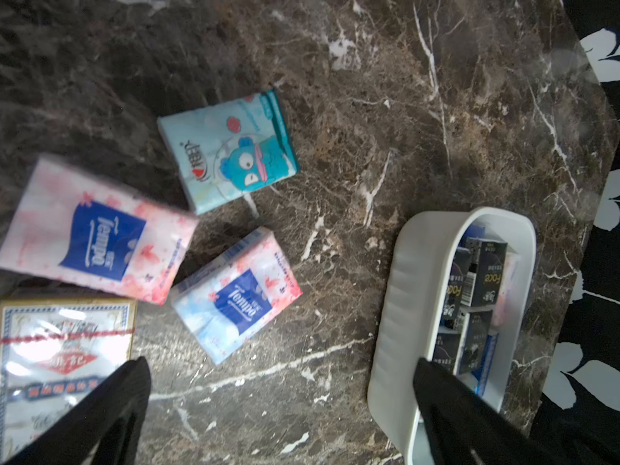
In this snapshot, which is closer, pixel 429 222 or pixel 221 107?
pixel 221 107

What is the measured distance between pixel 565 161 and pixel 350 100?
47.0cm

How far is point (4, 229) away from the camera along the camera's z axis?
119 mm

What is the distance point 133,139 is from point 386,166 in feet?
0.685

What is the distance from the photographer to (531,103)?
38.5 cm

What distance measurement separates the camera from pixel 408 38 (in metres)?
0.245

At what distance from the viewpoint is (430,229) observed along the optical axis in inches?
9.64

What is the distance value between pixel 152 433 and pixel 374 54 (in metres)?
0.326

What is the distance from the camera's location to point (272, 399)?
229 mm

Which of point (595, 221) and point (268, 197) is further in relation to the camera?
point (595, 221)

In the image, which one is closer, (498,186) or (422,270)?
(422,270)

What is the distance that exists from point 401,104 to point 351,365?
24.7 cm

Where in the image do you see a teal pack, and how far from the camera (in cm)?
[230,150], 14.6 cm

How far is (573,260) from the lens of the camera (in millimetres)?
579

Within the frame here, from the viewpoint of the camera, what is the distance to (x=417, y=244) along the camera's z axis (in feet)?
0.819

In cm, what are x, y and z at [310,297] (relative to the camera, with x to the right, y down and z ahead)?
(-0.1, 5.3, 23.3)

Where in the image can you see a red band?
(60,337)

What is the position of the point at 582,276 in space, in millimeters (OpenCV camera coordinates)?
(637, 96, 675)

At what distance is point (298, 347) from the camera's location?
235mm
